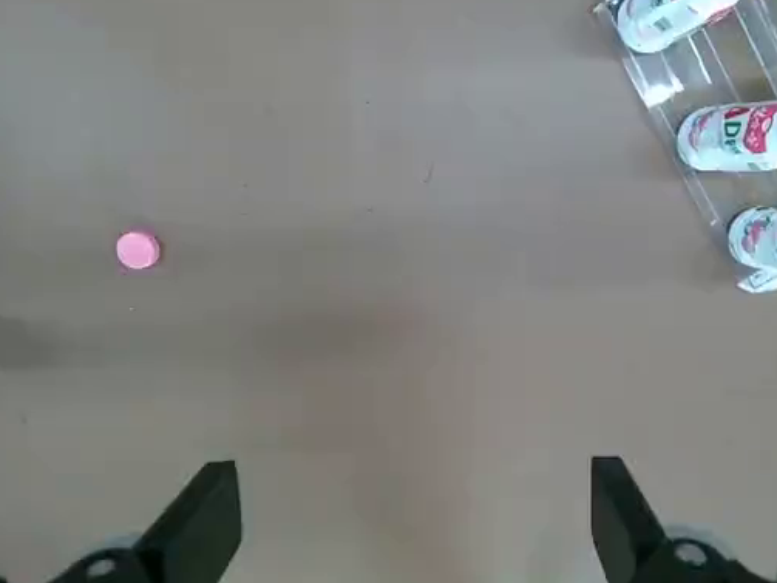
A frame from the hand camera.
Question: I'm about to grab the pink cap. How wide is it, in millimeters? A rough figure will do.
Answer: About 46mm.

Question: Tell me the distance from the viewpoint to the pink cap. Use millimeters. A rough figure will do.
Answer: 618mm, roughly.

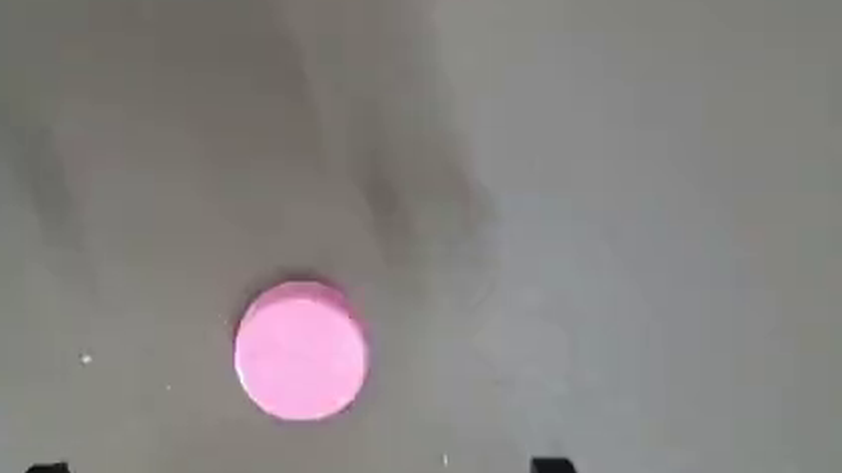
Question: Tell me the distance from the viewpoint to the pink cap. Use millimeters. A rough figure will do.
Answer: 224mm, roughly.

